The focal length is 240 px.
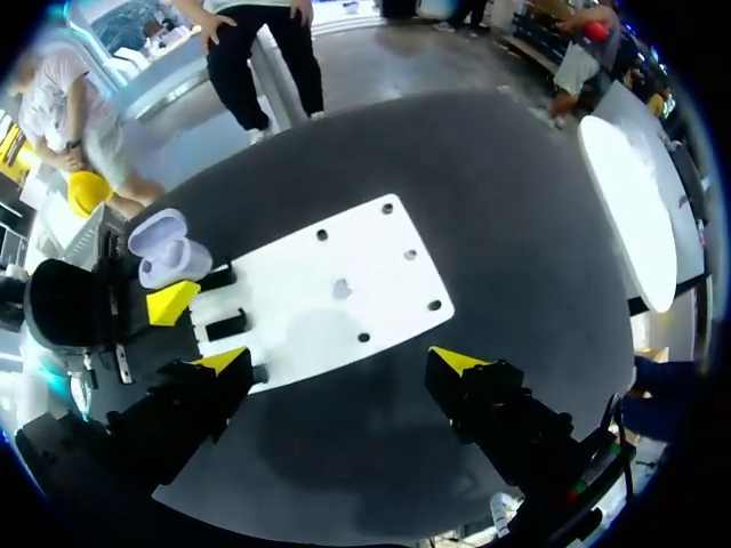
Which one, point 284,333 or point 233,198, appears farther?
point 233,198

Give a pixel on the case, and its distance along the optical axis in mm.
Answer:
(168, 246), 121 mm

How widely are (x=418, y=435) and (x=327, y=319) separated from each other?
0.166 m

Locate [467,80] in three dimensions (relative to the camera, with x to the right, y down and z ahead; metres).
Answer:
(0.847, -1.364, 1.210)

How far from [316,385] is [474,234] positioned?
246 mm

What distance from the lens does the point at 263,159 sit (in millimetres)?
316

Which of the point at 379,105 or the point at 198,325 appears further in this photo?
the point at 379,105

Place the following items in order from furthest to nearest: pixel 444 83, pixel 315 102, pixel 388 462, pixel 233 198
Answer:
pixel 444 83 → pixel 315 102 → pixel 233 198 → pixel 388 462

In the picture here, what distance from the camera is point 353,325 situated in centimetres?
24.2

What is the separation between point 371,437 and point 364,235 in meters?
0.224

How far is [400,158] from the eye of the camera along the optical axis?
294 millimetres

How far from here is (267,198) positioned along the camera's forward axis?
0.296 metres

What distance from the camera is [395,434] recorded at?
0.211 meters

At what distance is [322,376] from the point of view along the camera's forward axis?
0.768ft

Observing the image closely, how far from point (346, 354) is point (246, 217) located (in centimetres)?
21.1

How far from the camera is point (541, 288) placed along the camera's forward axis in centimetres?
23.2

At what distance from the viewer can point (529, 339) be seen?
220mm

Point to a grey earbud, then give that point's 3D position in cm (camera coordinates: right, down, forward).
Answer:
[339, 289], at (-1.2, 2.3, 25.1)

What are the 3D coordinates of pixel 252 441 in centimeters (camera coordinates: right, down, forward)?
(-11.7, 20.8, 21.6)
